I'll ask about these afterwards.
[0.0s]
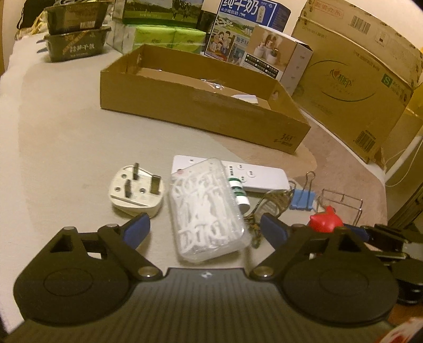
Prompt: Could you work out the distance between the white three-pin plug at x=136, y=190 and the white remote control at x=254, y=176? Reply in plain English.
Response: The white three-pin plug at x=136, y=190 and the white remote control at x=254, y=176 are 137 mm apart.

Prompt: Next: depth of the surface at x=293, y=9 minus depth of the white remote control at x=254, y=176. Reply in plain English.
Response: Behind the white remote control at x=254, y=176, at a greater camera distance, sits the surface at x=293, y=9, by 550 mm.

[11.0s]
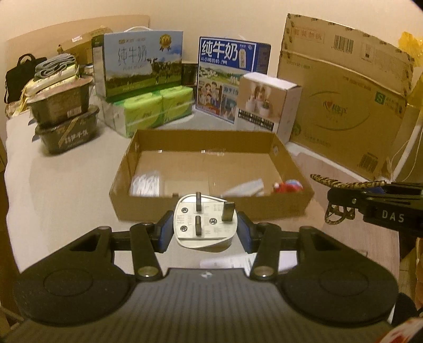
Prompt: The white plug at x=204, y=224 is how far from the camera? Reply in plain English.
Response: Relative to the camera, the white plug at x=204, y=224 sits at a depth of 138 mm.

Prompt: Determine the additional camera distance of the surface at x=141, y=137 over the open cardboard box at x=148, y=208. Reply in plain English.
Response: Depth-wise, the surface at x=141, y=137 exceeds the open cardboard box at x=148, y=208 by 159 mm.

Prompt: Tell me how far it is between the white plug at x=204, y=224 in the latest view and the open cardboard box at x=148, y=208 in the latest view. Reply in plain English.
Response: The segment joining the white plug at x=204, y=224 in the latest view and the open cardboard box at x=148, y=208 in the latest view has a length of 174 mm.

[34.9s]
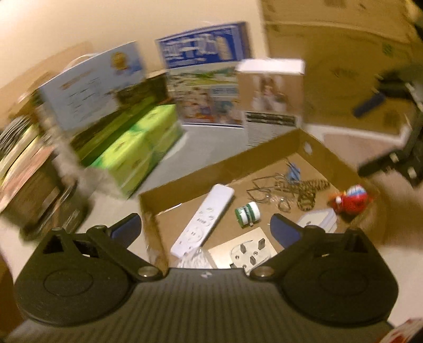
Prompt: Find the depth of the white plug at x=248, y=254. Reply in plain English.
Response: Measured from the camera, the white plug at x=248, y=254 is 237 mm away.

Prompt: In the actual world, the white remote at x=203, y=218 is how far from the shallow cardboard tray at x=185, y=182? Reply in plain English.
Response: The straight-line distance between the white remote at x=203, y=218 and the shallow cardboard tray at x=185, y=182 is 72 mm.

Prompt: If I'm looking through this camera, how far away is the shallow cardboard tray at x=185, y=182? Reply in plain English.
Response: The shallow cardboard tray at x=185, y=182 appears at a camera distance of 339 mm.

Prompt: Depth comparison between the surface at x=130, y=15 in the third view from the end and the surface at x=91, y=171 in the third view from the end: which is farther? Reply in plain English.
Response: Between the surface at x=130, y=15 in the third view from the end and the surface at x=91, y=171 in the third view from the end, the greater distance from the camera belongs to the surface at x=130, y=15 in the third view from the end.

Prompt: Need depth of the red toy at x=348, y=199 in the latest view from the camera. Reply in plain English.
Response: The image puts the red toy at x=348, y=199 in the latest view at a depth of 234 mm.

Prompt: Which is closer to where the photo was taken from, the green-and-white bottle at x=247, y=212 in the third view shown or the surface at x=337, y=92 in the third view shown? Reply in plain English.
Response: Between the green-and-white bottle at x=247, y=212 in the third view shown and the surface at x=337, y=92 in the third view shown, the one closer to the camera is the green-and-white bottle at x=247, y=212 in the third view shown.

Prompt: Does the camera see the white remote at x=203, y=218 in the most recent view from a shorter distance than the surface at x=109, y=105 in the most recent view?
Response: Yes.

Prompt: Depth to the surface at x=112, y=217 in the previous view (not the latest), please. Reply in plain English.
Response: The surface at x=112, y=217 in the previous view (not the latest) sits 308 mm from the camera.

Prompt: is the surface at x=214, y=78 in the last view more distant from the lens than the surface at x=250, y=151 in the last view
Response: Yes.

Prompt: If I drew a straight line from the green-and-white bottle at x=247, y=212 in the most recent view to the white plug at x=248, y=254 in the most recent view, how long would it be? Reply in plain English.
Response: The straight-line distance between the green-and-white bottle at x=247, y=212 in the most recent view and the white plug at x=248, y=254 in the most recent view is 72 mm.

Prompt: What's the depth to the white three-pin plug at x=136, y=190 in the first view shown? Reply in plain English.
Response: The image puts the white three-pin plug at x=136, y=190 in the first view shown at a depth of 173 mm.

